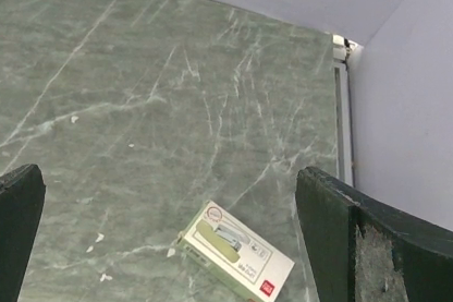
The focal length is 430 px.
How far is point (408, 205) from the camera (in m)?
0.482
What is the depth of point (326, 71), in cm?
63.6
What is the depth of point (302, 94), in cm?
60.5
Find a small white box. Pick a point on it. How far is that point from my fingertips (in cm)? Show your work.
Where the fingertips would meet: at (176, 169), depth ≈ 14.9 cm
Small white box: at (239, 257), depth ≈ 43.5 cm
Forward = object depth - fingertip depth = 43.5 - 14.9 = 28.6 cm
Right of the fingertips ≈ 5.7 cm
Down from the fingertips ≈ 12.2 cm
Straight-line distance = sqrt(forward^2 + right^2 + down^2) = sqrt(28.6^2 + 5.7^2 + 12.2^2) = 31.6 cm
